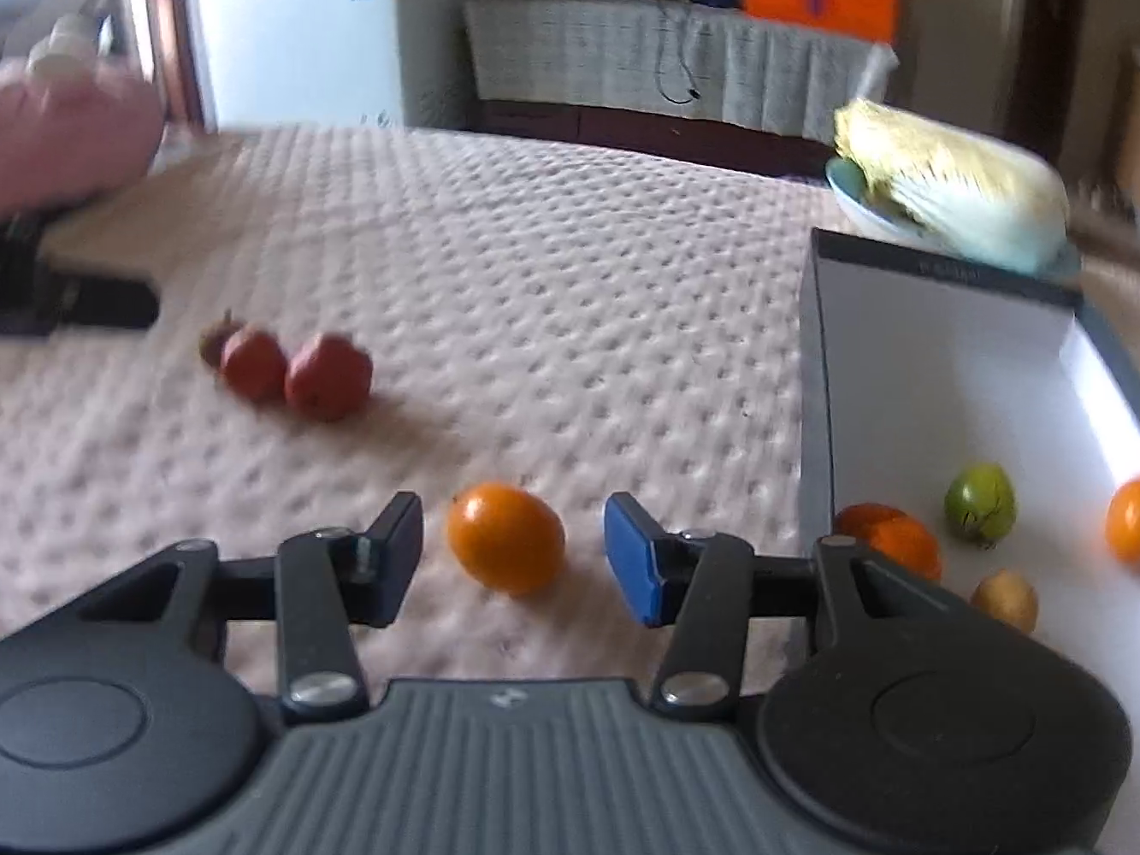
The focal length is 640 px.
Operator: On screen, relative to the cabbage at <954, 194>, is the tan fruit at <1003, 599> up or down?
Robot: Down.
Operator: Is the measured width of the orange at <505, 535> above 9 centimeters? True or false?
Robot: False.
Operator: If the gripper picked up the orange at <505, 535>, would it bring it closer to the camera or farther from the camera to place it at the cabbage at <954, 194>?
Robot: Farther.
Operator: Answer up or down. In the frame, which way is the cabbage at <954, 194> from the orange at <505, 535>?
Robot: Up.
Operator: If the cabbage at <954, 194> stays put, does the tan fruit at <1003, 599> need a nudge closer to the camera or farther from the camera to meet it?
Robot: Farther.
